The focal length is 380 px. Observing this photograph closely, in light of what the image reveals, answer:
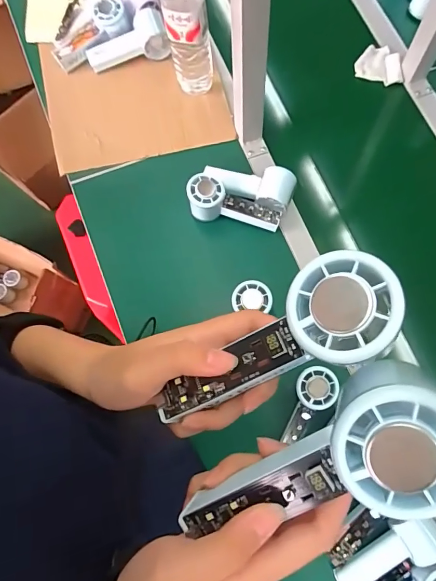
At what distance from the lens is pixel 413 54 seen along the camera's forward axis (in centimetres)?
65.3

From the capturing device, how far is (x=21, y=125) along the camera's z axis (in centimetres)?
148.6

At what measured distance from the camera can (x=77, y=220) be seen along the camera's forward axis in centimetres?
84.3

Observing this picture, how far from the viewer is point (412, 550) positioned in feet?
1.41

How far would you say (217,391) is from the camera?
8.37 inches

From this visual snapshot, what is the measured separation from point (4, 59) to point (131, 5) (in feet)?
1.72

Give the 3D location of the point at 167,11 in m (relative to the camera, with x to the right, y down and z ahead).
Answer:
(-0.063, -0.386, 0.567)

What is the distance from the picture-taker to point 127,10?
2.303 ft

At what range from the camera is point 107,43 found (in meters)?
0.70

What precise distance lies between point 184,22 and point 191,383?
0.56 meters

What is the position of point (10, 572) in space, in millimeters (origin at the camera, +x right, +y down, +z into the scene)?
(-103, 145, 199)

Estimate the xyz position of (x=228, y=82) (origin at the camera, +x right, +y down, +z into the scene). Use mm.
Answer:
(28, -370, 709)

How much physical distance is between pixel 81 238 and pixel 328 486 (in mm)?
785

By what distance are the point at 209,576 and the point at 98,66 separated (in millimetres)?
779

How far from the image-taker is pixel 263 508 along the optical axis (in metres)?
0.17

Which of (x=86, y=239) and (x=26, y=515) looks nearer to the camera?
(x=26, y=515)

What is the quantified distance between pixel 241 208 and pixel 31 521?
0.47m

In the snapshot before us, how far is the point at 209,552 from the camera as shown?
0.17 m

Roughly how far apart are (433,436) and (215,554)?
0.364 feet
